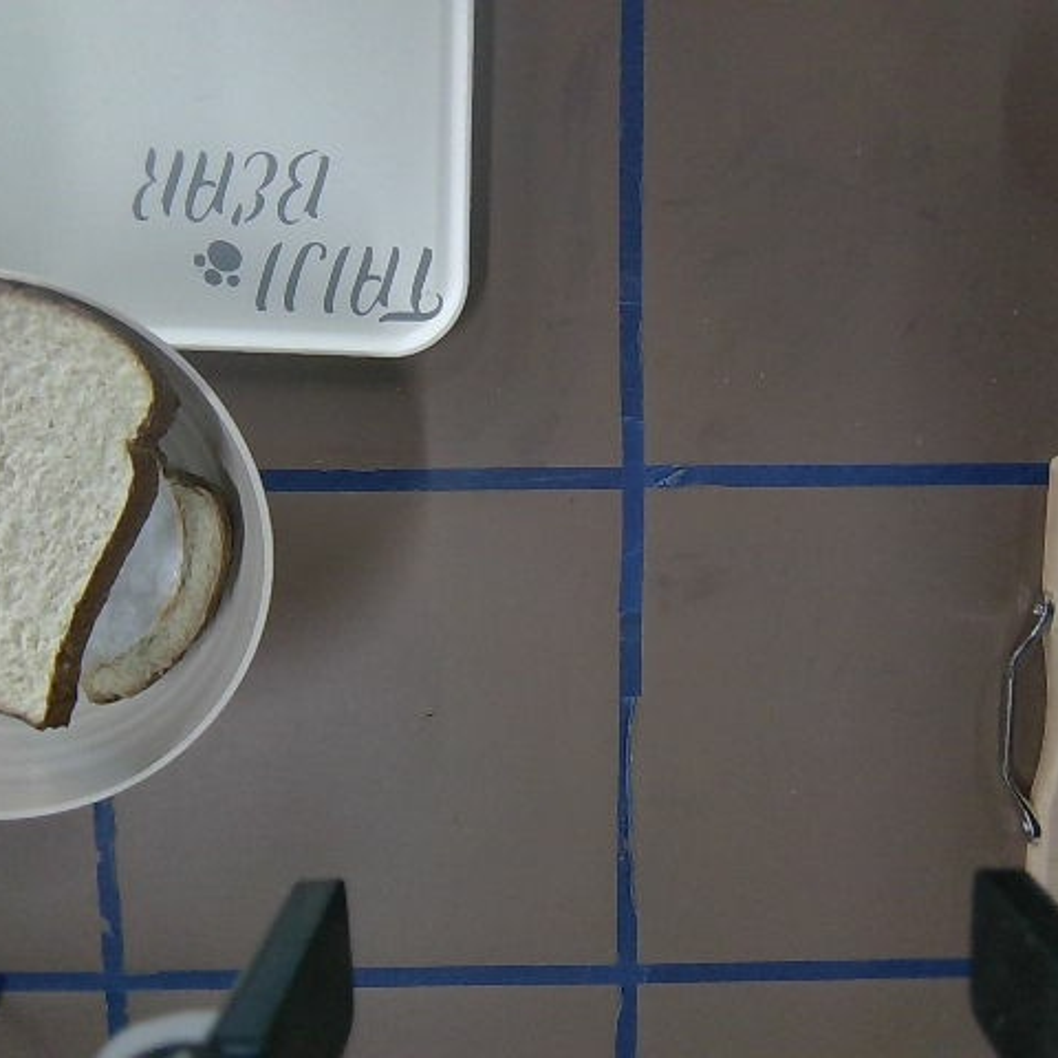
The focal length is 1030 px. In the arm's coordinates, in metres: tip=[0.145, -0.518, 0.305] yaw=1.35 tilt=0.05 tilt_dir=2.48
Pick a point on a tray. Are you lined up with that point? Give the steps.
Tray: at (243, 175)
Where the gripper would land: (592, 612)
Offset right in the image ≈ -0.144 m
Offset up in the image ≈ 0.195 m
Image right, in the arm's axes = (cos(yaw), sin(yaw)) = (cos(1.35), sin(1.35)) = (0.219, 0.976)
Image up, in the arm's axes = (-sin(yaw), cos(yaw)) = (-0.976, 0.219)
Move = offset right × image right + offset up × image up = -0.144 × (0.219, 0.976) + 0.195 × (-0.976, 0.219) = (-0.222, -0.098) m
New position = tip + move = (0.145, -0.518) + (-0.222, -0.098) = (-0.077, -0.616) m
Length of the move = √((-0.222)² + (-0.098)²) = 0.243 m
Lined up (within 0.02 m)? 0.243 ≥ 0.02, so no
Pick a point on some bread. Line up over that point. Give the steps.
Bread: at (23, 408)
Where the gripper would land: (592, 612)
Offset right in the image ≈ -0.188 m
Offset up in the image ≈ 0.091 m
Image right, in the arm's axes = (cos(yaw), sin(yaw)) = (cos(1.35), sin(1.35)) = (0.219, 0.976)
Image up, in the arm's axes = (-sin(yaw), cos(yaw)) = (-0.976, 0.219)
Move = offset right × image right + offset up × image up = -0.188 × (0.219, 0.976) + 0.091 × (-0.976, 0.219) = (-0.130, -0.164) m
New position = tip + move = (0.145, -0.518) + (-0.130, -0.164) = (0.015, -0.682) m
Length of the move = √((-0.130)² + (-0.164)²) = 0.209 m
Already lined up (within 0.02 m)? 0.209 ≥ 0.02, so no
